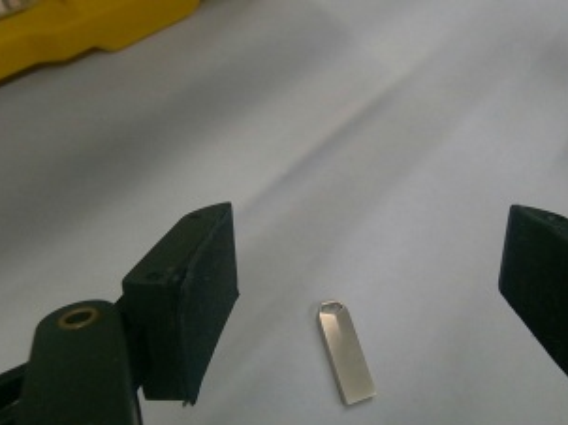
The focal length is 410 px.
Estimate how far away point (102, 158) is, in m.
0.17
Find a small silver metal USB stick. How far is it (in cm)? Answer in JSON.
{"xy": [347, 350], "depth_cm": 15.5}
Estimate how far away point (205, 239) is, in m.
0.08
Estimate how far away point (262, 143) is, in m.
0.20
